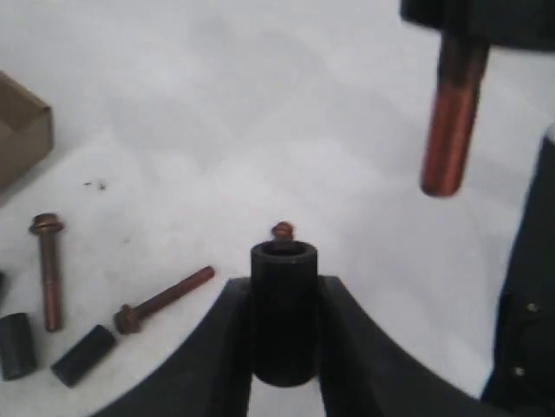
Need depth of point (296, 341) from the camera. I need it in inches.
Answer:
Point (296, 341) sits about 4.1 in away.
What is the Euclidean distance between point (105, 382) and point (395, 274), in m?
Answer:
They're about 0.226 m apart.
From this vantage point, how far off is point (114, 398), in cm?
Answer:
Around 25.1 cm.
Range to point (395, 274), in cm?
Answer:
Point (395, 274) sits about 35.4 cm away.
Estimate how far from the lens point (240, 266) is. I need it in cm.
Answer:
Close to 31.3 cm.
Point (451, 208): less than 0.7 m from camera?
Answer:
yes
